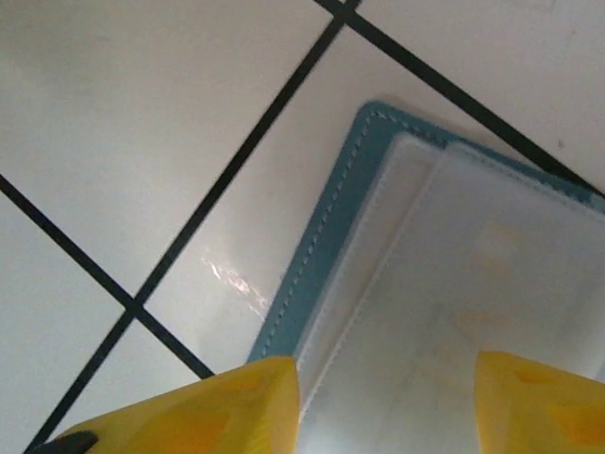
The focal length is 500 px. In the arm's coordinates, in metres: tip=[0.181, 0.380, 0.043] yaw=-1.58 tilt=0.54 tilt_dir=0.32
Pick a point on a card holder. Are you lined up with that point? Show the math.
Card holder: at (474, 269)
Spot straight below the gripper: (401, 352)
Error right in the image: about 0.017 m
Error up in the image: about 0.019 m
Image right, in the arm's axes = (cos(yaw), sin(yaw)) = (cos(-1.58), sin(-1.58)) = (-0.009, -1.000)
Image up, in the arm's axes = (-sin(yaw), cos(yaw)) = (1.000, -0.009)
Move = error right * image right + error up * image up = 0.017 * (-0.009, -1.000) + 0.019 * (1.000, -0.009) = (0.019, -0.017) m
New position = tip + move = (0.181, 0.380) + (0.019, -0.017) = (0.200, 0.363) m
Length of the move = sqrt(0.019^2 + (-0.017)^2) = 0.025 m
Lined up (within 0.02 m)? 0.025 >= 0.02, so no
